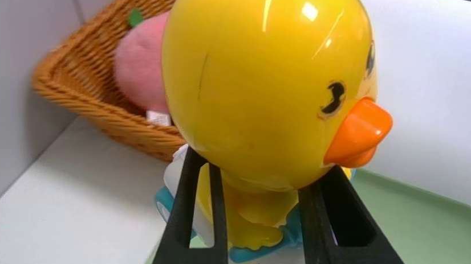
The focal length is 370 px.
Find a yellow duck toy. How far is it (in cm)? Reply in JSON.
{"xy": [278, 115], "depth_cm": 9.4}
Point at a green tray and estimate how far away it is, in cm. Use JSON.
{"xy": [446, 239], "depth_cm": 32.2}
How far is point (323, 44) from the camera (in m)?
0.09
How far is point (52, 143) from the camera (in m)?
0.40
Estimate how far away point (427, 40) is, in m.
0.50
